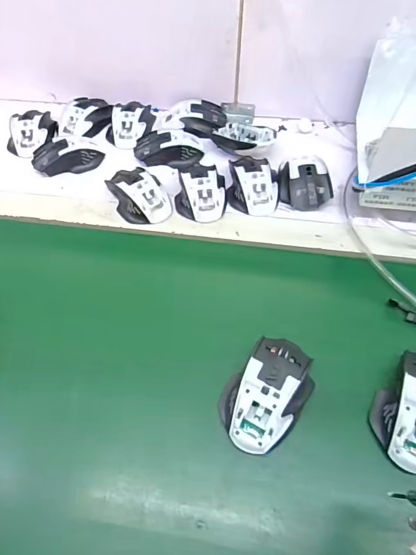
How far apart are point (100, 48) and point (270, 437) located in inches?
26.00

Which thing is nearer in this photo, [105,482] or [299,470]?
[299,470]

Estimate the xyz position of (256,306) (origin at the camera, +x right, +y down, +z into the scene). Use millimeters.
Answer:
(81, 47, 667)

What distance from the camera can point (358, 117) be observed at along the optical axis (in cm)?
62.8

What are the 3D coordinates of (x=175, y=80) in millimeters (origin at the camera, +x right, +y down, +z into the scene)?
(-56, -341, 663)

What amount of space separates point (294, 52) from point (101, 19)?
0.320m

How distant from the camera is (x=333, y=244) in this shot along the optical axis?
524 millimetres

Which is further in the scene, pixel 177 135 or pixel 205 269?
pixel 205 269

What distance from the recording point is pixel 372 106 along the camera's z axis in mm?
580

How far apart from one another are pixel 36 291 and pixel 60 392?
176 millimetres

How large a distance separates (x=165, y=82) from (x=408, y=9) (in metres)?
0.378

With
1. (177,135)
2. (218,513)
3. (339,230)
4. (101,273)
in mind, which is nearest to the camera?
(218,513)

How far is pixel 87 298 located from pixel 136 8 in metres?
0.485

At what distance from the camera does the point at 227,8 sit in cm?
55.2

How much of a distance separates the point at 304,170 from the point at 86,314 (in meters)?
0.439

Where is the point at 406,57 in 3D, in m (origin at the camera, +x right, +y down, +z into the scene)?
(0.264, -0.292, 0.515)

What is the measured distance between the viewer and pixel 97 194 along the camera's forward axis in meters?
0.594

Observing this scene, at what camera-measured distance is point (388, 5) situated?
521 mm

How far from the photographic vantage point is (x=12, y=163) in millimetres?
630

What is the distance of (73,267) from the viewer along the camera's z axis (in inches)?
26.96

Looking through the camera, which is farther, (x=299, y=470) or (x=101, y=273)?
(x=101, y=273)

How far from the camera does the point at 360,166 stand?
0.574 metres

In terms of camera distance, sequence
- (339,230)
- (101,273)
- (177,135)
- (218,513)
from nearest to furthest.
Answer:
1. (218,513)
2. (339,230)
3. (177,135)
4. (101,273)
